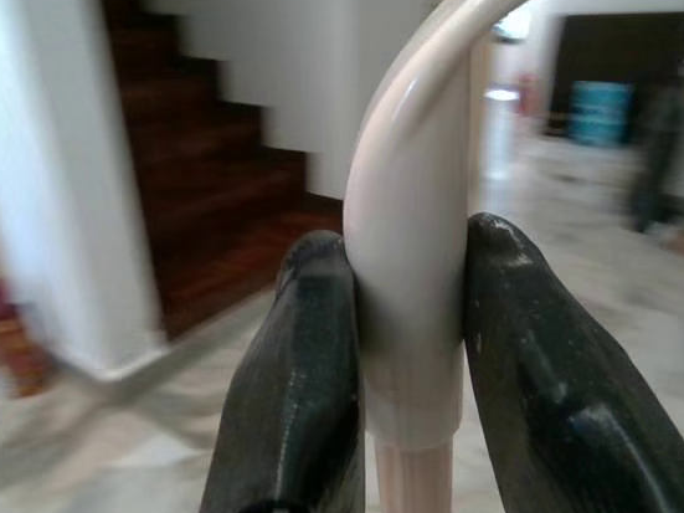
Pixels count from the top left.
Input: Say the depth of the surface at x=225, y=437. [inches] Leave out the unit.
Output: 2.4
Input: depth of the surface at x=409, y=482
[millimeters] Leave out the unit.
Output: 109
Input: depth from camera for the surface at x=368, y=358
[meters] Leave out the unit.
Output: 0.090
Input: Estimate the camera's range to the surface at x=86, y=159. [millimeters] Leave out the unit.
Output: 1016
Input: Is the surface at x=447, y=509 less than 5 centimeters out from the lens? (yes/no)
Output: no
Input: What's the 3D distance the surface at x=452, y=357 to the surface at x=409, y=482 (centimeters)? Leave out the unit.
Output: 3.6
